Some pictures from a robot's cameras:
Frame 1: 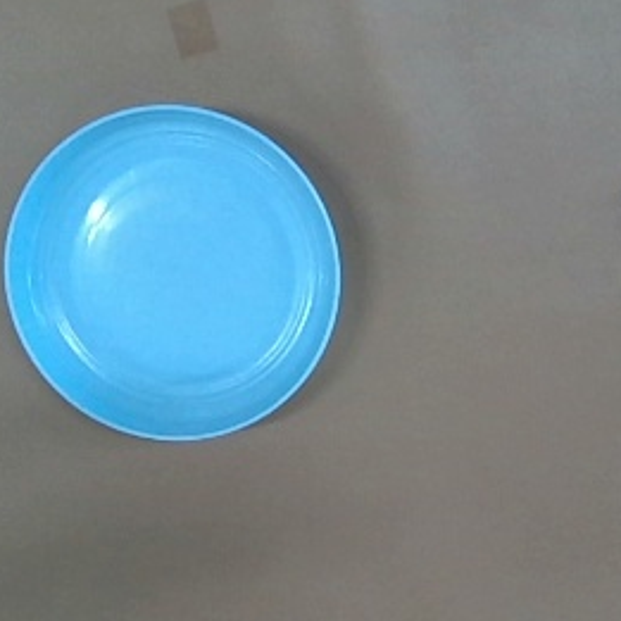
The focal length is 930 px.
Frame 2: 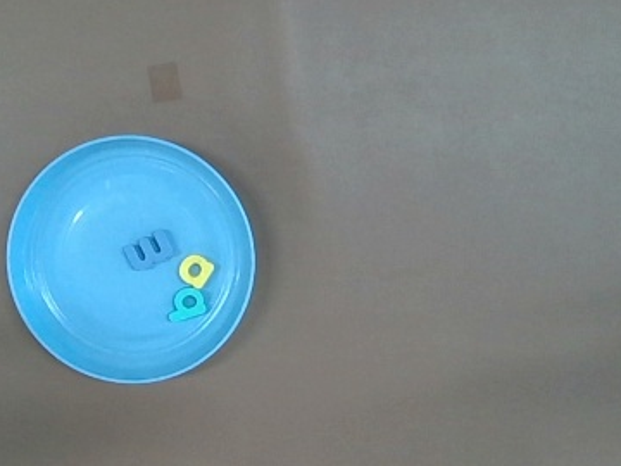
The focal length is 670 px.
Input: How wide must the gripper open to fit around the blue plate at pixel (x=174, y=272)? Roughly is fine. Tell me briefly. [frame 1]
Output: 200 mm or so.
